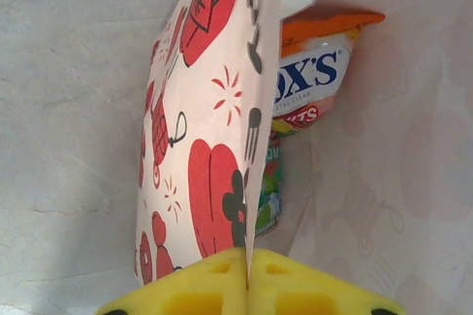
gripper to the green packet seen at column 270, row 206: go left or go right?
right
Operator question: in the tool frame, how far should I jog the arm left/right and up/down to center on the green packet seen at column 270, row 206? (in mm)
right by 22 mm, down by 128 mm
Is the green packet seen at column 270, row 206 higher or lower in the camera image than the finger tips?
higher
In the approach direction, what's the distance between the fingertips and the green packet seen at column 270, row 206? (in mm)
~188 mm
